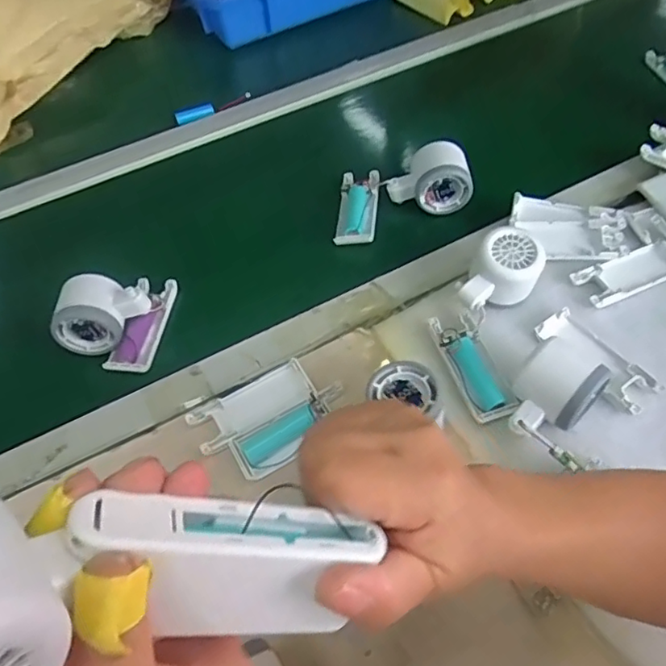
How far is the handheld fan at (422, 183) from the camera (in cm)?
61.3
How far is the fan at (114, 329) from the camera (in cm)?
53.5
